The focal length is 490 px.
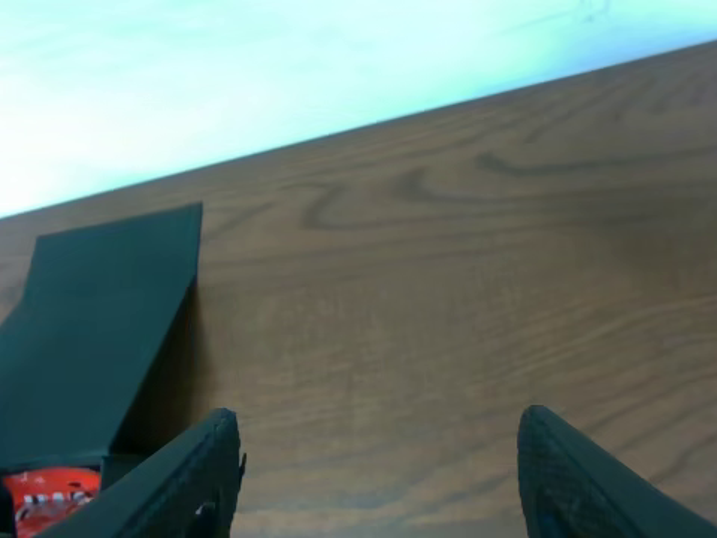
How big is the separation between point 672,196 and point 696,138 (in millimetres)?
60

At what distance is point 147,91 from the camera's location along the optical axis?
0.45 metres

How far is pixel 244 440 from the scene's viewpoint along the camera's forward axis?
386 mm

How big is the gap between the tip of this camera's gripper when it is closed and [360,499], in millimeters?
284

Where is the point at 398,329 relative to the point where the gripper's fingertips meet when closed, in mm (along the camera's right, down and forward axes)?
(29, 14, 294)

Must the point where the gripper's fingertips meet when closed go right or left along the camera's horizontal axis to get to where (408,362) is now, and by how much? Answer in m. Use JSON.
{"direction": "right", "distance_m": 0.037}

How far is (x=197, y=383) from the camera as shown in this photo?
41.7 centimetres

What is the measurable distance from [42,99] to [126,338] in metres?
0.24

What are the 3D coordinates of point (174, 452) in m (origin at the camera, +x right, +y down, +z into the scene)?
(-0.029, 0.028, 0.076)

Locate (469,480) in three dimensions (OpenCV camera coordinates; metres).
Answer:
(0.077, 0.146, 0.333)

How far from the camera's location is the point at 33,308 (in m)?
0.48

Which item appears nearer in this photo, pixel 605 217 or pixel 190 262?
pixel 605 217

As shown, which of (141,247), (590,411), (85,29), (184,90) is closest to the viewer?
(590,411)

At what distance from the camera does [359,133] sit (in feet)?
1.57

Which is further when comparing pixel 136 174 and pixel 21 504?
pixel 136 174

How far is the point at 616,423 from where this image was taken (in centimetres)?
32.2

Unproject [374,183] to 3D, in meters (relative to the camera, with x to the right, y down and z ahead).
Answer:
(0.015, -0.080, 0.451)

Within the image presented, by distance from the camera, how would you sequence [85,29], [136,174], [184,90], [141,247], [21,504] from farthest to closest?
[136,174]
[141,247]
[184,90]
[85,29]
[21,504]

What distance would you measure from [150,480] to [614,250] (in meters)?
0.38

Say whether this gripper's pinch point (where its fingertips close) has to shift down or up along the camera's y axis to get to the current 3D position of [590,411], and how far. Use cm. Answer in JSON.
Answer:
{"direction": "down", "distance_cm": 6.4}

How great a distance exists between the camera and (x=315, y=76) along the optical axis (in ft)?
1.47

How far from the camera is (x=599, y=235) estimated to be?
376 millimetres

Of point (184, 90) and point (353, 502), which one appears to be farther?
point (184, 90)

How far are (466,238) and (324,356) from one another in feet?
0.50

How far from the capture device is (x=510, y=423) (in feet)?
1.11

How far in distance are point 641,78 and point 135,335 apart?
493 millimetres

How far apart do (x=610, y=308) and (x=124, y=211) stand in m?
0.47
